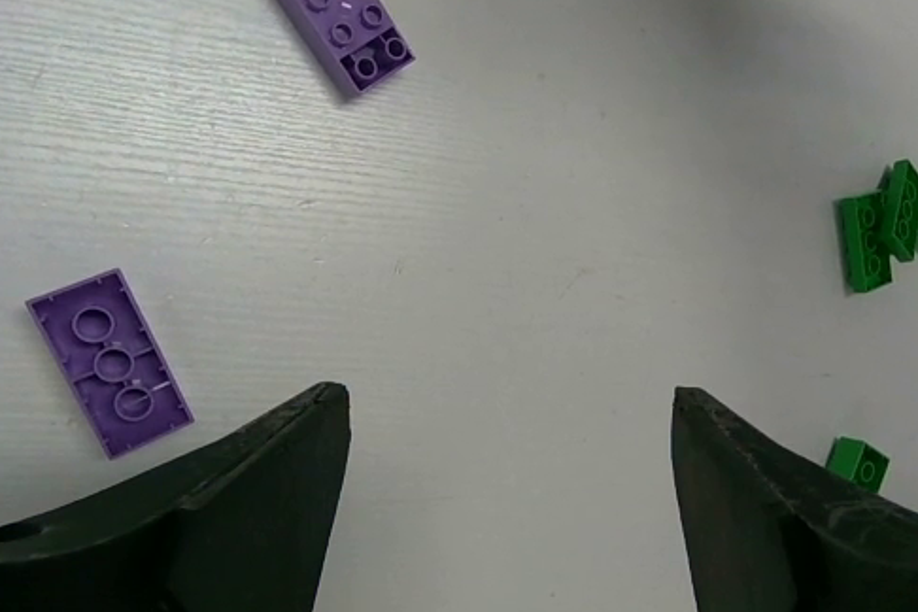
The forward distance from the fingertips along the gripper's axis to the small dark green lego seen at 856,461 is 15.2 cm.
The left-right offset of the purple lego seen at 91,322 with respect to the end effector is 15.6 cm to the left.
The sideways correction needed to align the end effector with the small dark green lego seen at 856,461 is 21.5 cm to the right.
